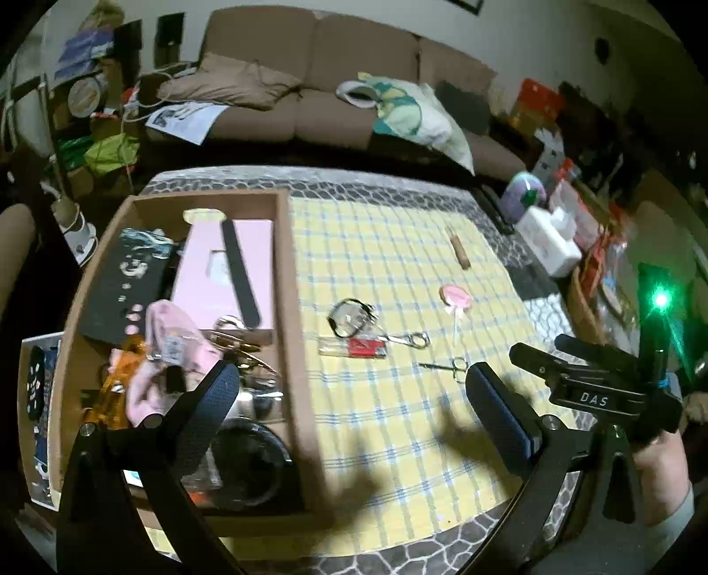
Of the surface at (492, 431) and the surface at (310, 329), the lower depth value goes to the surface at (492, 431).
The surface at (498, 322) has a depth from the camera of 0.397 m.
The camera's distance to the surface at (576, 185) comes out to 0.521 m.
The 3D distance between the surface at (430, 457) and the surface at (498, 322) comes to 0.250 m.
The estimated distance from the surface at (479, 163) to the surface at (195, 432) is 1.382 m.
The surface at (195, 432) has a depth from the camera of 0.070 m.
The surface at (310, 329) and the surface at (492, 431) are 0.256 m apart.
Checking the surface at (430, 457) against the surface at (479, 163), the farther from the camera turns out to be the surface at (479, 163).
